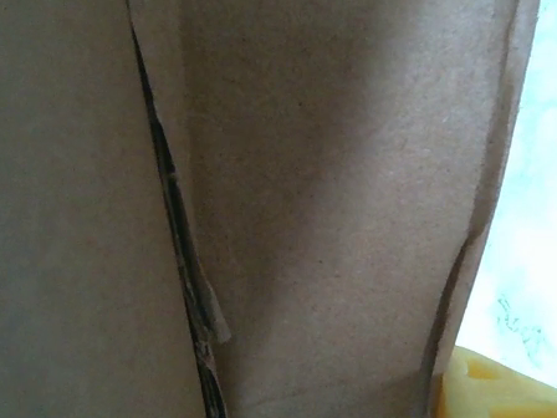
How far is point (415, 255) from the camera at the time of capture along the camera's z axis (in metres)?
0.07

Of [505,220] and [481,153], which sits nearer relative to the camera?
[481,153]

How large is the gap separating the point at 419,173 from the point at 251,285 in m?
0.03

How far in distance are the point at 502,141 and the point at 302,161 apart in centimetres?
2.6

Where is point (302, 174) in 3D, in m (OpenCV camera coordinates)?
(0.003, -0.004, 0.063)

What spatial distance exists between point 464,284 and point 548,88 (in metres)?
0.19

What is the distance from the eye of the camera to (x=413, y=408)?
0.244ft

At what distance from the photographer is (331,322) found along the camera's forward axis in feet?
0.23

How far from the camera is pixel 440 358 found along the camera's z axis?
0.239 feet

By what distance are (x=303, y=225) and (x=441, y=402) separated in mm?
34

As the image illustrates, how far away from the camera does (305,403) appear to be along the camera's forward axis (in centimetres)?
7.4

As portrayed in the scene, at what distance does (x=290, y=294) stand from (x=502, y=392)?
0.119 ft

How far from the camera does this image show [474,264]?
0.222 ft

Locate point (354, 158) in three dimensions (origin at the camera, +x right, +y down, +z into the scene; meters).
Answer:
(0.010, -0.006, 0.062)

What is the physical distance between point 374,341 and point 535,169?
0.19 m

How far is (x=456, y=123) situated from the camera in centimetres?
6.1

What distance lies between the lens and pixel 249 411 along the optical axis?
74 millimetres

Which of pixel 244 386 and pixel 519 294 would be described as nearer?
pixel 244 386

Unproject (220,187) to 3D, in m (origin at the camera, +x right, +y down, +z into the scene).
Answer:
(-0.007, -0.003, 0.063)

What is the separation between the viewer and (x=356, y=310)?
0.227ft

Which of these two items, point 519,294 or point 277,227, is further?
point 519,294
